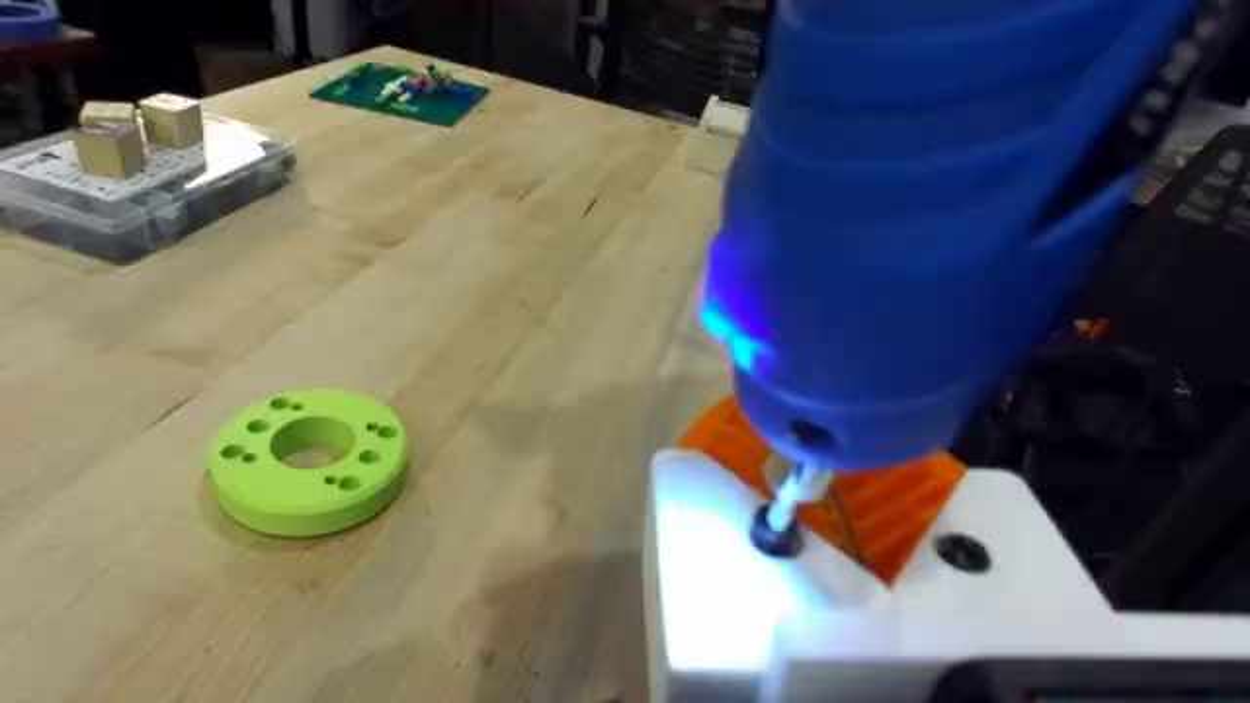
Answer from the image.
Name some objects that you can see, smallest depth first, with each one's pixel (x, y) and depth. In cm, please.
- blue power screwdriver: [916, 194], 7.4 cm
- lime green plastic disc: [295, 463], 35.4 cm
- clear plastic box: [43, 190], 46.8 cm
- wooden cube: [104, 149], 48.2 cm
- wooden cube: [94, 114], 50.0 cm
- wooden cube: [170, 120], 53.7 cm
- green board: [362, 86], 83.5 cm

